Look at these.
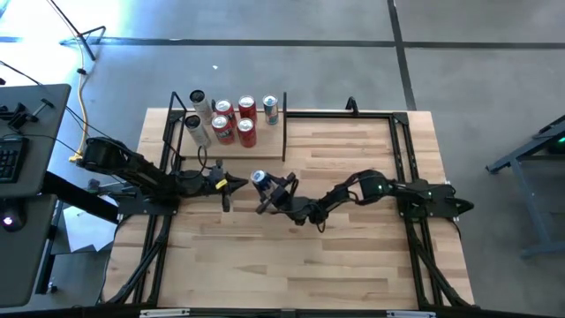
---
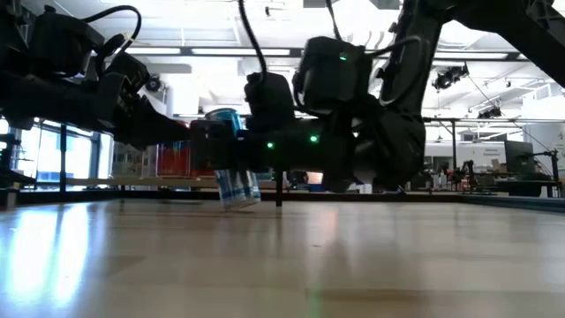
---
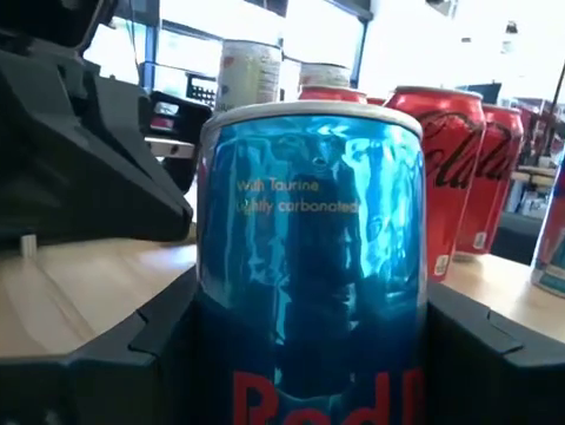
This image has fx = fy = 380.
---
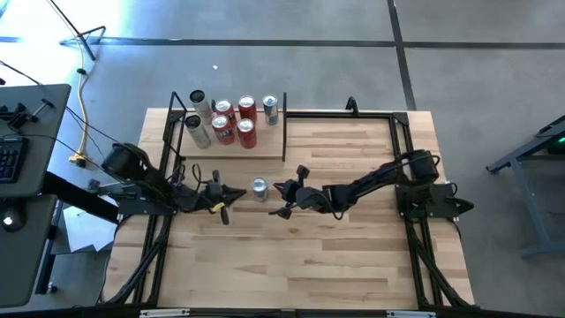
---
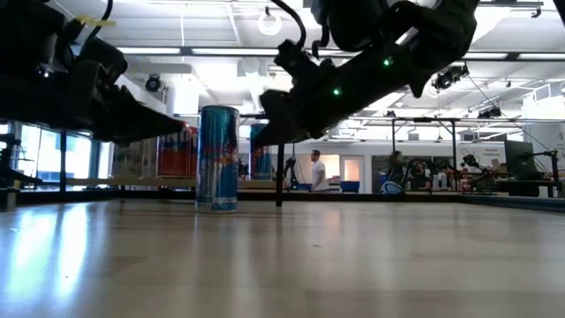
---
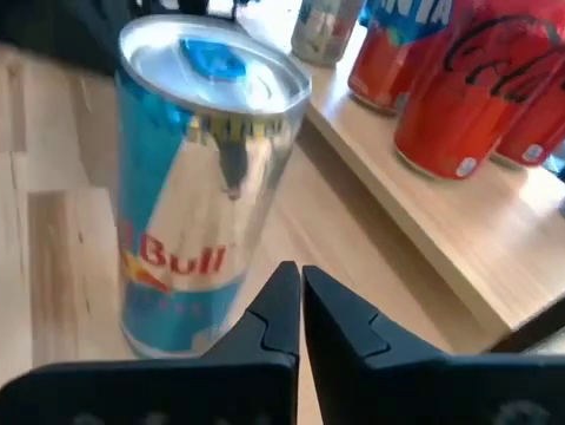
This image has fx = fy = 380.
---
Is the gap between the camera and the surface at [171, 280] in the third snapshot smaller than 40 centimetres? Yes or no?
yes

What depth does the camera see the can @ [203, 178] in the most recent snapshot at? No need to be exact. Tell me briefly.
It's about 10 centimetres away.

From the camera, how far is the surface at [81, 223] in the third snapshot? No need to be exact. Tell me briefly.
The camera is 12 centimetres from the surface at [81, 223] in the third snapshot.

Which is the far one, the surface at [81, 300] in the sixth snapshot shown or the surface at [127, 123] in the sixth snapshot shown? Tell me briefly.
It's the surface at [81, 300] in the sixth snapshot shown.

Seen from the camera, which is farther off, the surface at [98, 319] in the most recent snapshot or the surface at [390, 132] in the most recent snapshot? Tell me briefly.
It's the surface at [390, 132] in the most recent snapshot.

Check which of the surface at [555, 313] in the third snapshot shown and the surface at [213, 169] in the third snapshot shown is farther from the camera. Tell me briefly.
It's the surface at [555, 313] in the third snapshot shown.

